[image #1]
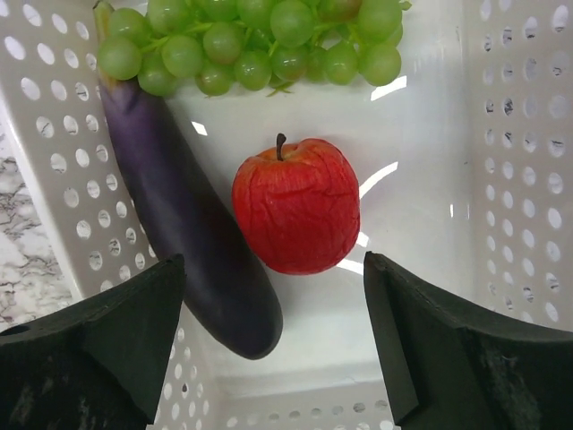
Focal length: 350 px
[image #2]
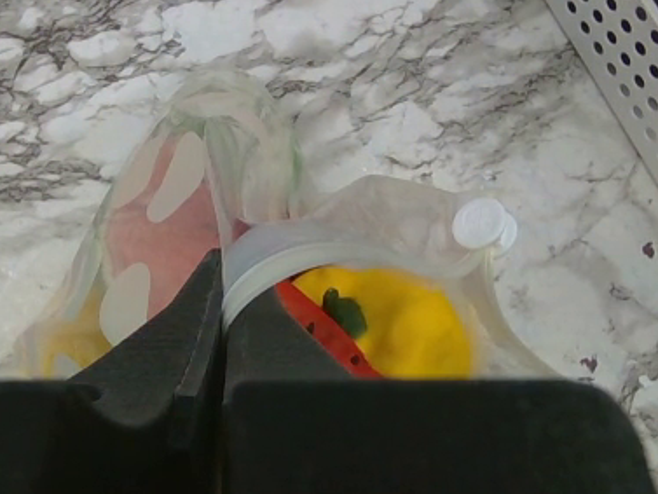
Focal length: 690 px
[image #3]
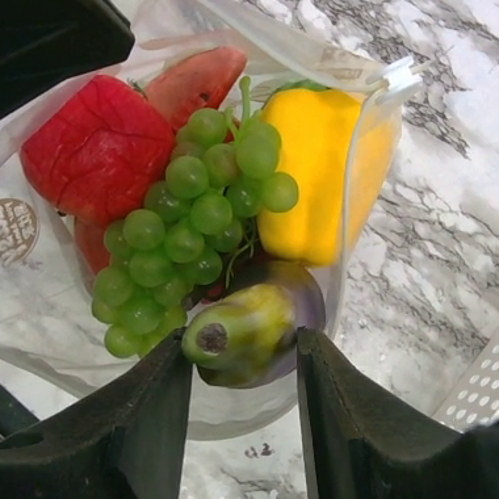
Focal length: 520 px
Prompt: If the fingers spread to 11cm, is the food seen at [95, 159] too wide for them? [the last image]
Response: no

